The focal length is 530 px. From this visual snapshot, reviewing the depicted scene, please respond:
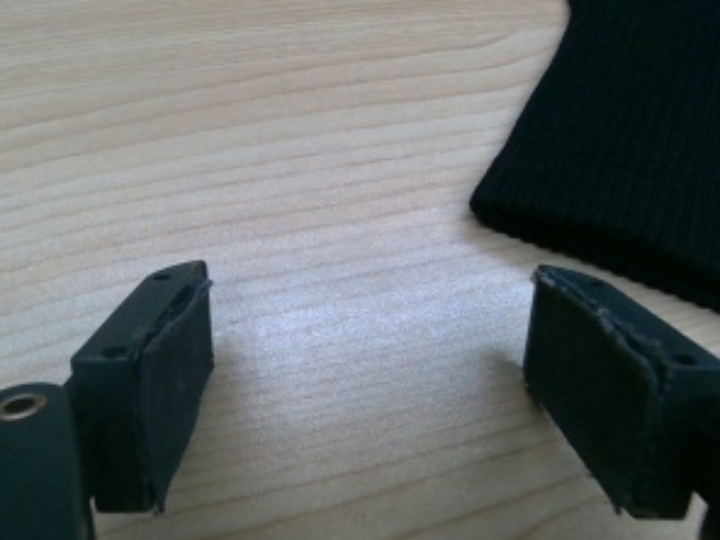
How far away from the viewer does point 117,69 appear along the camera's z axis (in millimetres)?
141

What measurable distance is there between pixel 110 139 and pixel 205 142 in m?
0.024

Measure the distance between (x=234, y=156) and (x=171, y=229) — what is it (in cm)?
2.5

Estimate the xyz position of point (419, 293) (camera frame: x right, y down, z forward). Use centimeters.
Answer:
(1.3, 0.5, 11.6)

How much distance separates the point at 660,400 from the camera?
0.214 ft

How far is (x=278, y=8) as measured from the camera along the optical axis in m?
0.159

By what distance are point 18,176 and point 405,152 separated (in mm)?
95

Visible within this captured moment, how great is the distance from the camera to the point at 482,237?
0.407 ft

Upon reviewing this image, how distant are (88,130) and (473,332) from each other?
4.20 inches

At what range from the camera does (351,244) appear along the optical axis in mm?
120

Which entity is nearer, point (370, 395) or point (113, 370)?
point (113, 370)

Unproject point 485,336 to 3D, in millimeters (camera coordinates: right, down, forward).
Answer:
(26, 14, 112)

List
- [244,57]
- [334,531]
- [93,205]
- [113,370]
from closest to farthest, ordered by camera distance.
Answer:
[113,370] → [334,531] → [93,205] → [244,57]

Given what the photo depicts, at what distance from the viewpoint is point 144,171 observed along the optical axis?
12.4cm

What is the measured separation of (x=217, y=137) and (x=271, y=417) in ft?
0.238

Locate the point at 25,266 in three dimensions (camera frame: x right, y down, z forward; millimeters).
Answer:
(-73, -1, 109)

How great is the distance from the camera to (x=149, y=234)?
11.6cm

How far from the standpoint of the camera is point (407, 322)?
0.112m

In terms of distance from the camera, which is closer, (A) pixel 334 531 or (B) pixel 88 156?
(A) pixel 334 531

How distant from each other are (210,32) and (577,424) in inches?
5.49

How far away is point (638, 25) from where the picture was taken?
16.3 cm

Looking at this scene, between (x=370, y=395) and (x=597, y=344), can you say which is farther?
(x=370, y=395)

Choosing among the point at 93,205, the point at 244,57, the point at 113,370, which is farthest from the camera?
the point at 244,57
